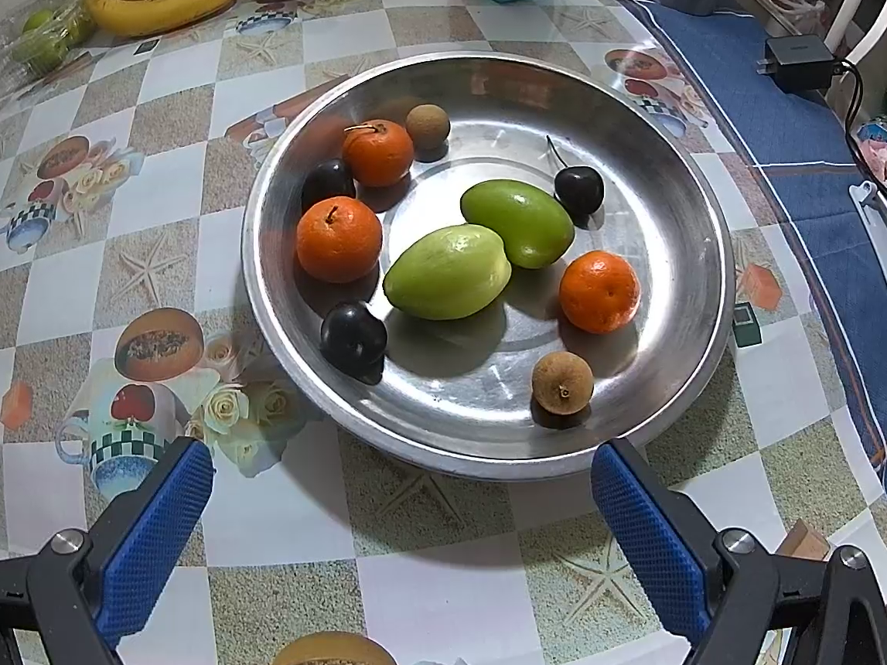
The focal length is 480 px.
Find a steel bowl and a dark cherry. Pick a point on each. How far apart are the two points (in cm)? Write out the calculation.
Steel bowl: at (449, 404), depth ≈ 20.0 cm
Dark cherry: at (351, 337), depth ≈ 19.2 cm
Offset in the image plane ≈ 5.0 cm
Depth offset = 20.0 − 19.2 = 0.8 cm
Straight-line distance = √(offset in the image plane² + depth offset²) = √(5.0² + 0.8²) = 5.1 cm
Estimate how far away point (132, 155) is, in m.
0.28
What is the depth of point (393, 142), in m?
0.23
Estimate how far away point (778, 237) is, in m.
0.23
